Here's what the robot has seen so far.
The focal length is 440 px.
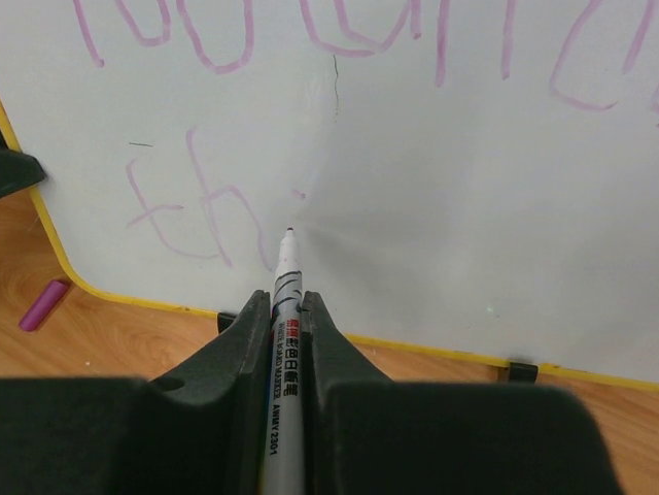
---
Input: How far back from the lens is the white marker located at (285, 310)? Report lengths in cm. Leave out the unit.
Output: 12.5
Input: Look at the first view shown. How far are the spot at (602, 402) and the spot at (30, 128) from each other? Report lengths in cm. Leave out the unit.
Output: 32.7
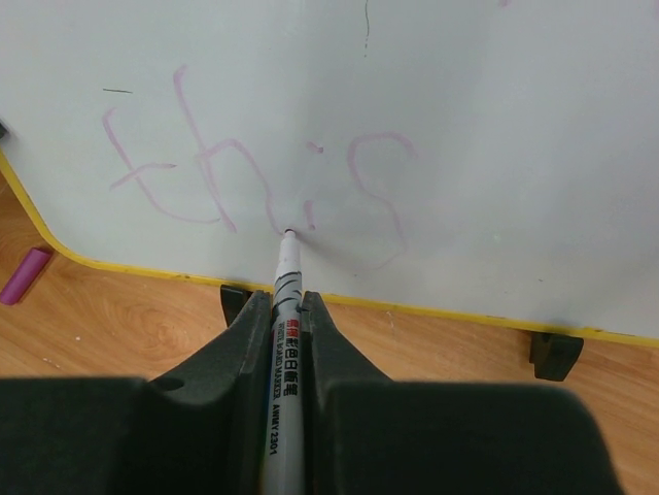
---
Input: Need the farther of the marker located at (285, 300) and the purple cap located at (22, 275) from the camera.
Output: purple cap
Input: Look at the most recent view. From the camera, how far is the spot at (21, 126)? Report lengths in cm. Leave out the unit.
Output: 17.6
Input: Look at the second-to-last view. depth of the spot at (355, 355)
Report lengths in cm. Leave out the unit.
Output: 9.2
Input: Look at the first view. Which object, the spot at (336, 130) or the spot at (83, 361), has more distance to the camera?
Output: spot at (83, 361)
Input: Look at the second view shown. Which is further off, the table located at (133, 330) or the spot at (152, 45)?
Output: table located at (133, 330)
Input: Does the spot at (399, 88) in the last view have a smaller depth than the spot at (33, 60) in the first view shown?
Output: Yep.
